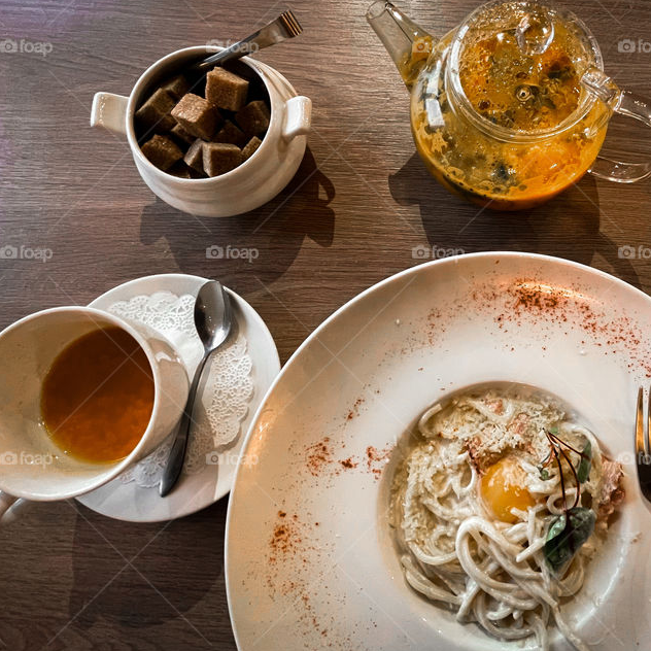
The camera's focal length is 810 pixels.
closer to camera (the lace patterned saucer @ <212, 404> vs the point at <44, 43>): The lace patterned saucer @ <212, 404>.
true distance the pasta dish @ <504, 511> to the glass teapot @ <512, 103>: 22 centimeters.
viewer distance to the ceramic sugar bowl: 46 centimeters.
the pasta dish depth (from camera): 46 centimeters.
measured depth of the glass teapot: 42 centimeters.
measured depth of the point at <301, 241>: 51 centimeters.
